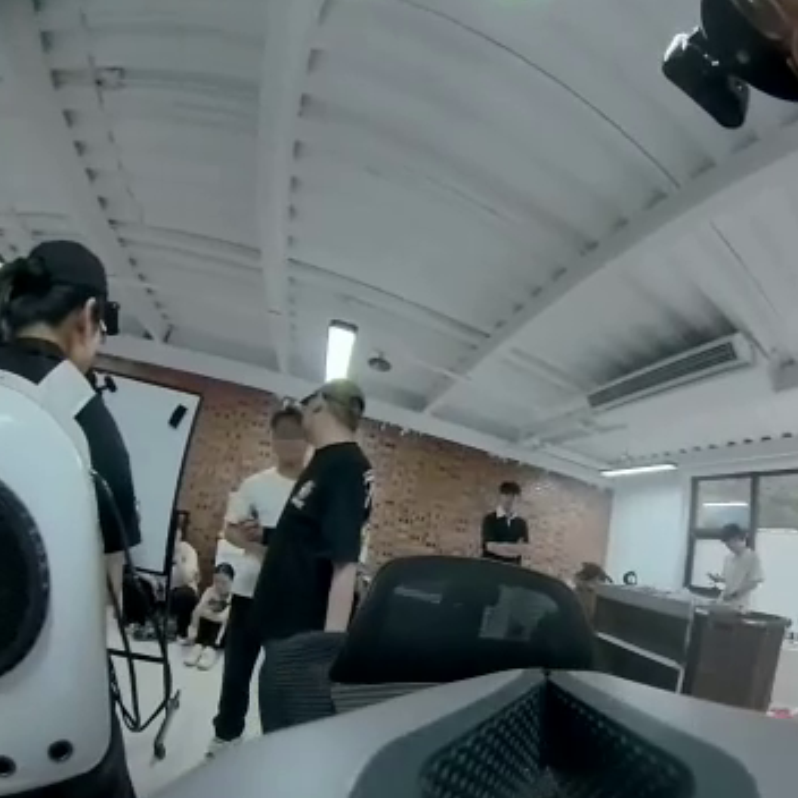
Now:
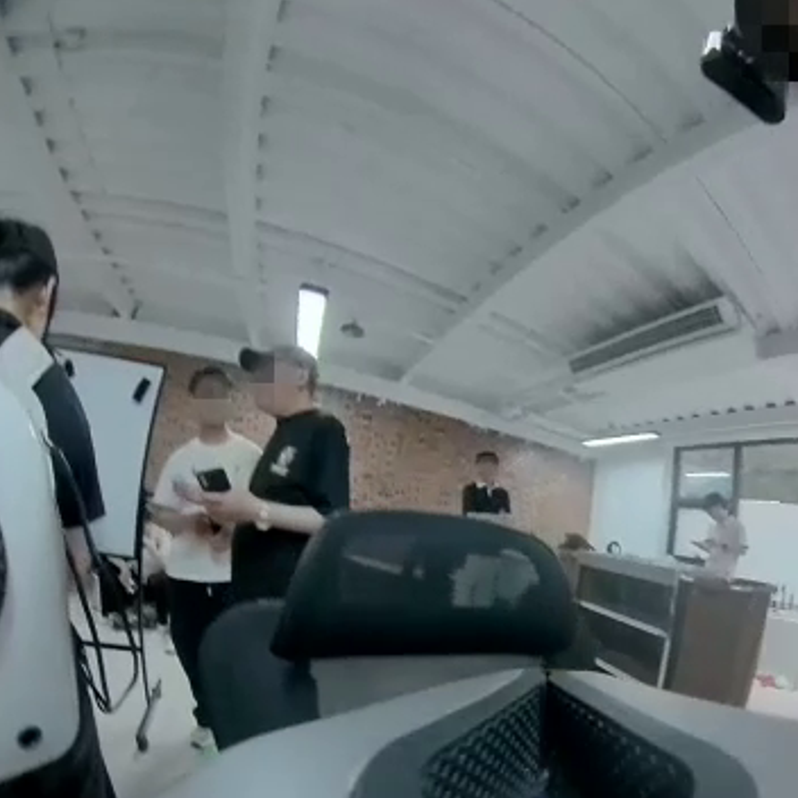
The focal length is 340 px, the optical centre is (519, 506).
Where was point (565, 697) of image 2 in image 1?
on the gripper
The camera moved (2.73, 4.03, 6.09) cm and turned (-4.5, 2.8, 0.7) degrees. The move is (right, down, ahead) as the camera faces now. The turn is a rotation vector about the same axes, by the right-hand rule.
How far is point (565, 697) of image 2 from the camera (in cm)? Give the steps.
Same point in image 1: it moves with the camera, so can't triangulate
Estimated depth ≈ 9.3 cm
